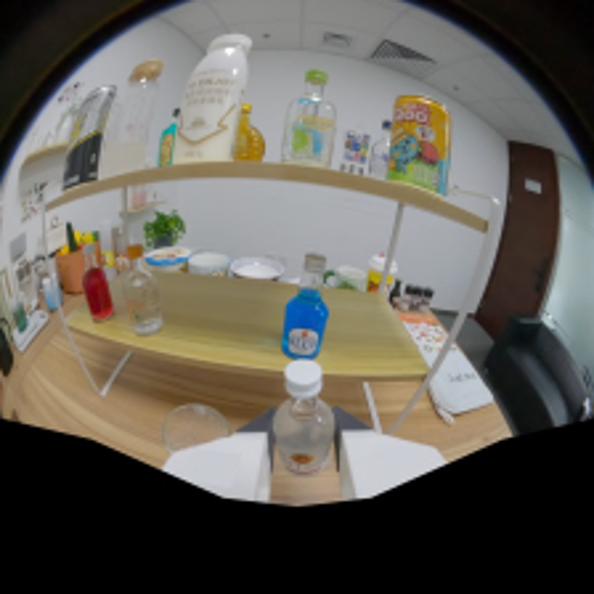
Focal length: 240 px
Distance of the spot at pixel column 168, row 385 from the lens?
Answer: 0.335 m
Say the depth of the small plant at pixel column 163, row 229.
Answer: 1.215 m
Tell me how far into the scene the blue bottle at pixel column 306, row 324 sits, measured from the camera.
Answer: 0.199 m
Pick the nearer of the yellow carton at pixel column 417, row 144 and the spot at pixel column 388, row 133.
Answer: The yellow carton at pixel column 417, row 144
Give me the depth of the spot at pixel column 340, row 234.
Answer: 1.967 m
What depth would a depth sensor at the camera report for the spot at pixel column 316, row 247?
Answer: 2.028 m
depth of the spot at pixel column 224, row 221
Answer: 1.904 m
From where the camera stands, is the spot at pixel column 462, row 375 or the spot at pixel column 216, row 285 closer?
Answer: The spot at pixel column 216, row 285
